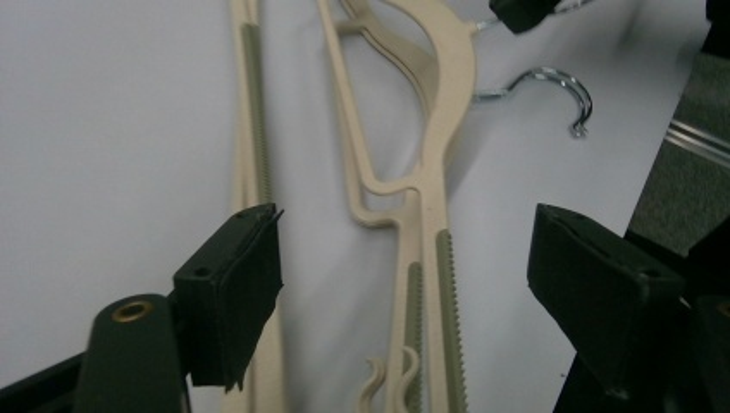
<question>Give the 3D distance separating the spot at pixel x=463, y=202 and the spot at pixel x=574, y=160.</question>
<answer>70mm</answer>
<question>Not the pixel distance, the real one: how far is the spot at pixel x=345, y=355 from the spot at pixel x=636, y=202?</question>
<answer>167mm</answer>
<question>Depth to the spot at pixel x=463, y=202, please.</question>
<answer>191mm</answer>
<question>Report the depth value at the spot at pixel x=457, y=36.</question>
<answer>182mm</answer>
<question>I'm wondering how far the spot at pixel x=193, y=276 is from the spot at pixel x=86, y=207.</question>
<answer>161mm</answer>
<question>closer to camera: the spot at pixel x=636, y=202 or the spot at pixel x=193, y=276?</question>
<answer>the spot at pixel x=193, y=276</answer>
